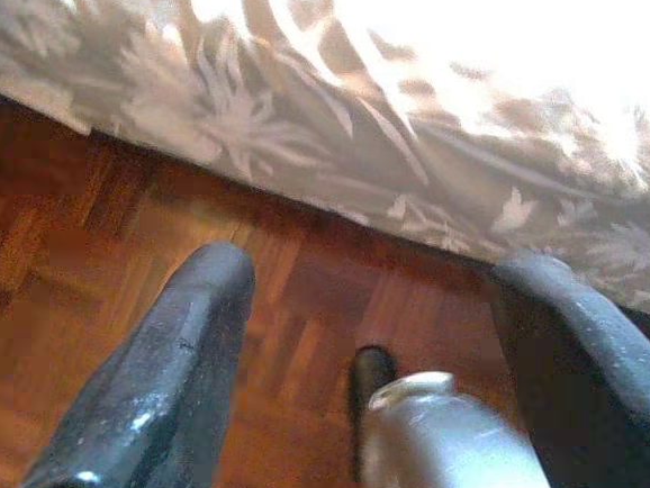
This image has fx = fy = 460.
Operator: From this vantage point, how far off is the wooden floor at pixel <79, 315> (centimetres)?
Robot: approximately 71.3 centimetres
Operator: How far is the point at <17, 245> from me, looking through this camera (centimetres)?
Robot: approximately 74.0 centimetres
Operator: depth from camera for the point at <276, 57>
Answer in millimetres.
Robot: approximately 312 millimetres
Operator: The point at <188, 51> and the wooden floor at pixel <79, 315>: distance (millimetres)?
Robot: approximately 538 millimetres
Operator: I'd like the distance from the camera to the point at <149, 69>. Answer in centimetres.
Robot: approximately 36.3 centimetres
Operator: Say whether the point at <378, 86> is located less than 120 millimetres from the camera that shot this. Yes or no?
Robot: no
